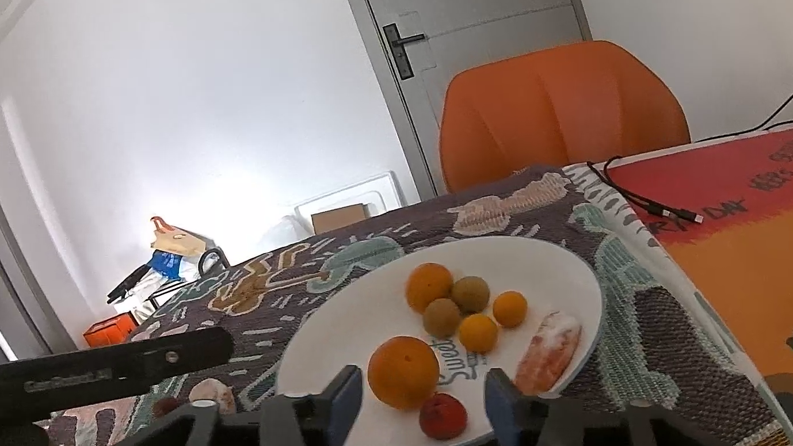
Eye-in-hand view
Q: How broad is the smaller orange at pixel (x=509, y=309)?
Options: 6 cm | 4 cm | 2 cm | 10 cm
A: 2 cm
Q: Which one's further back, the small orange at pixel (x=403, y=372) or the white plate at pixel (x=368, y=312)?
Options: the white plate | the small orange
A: the white plate
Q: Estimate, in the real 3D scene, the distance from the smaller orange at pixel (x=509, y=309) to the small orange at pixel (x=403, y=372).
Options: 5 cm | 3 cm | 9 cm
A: 9 cm
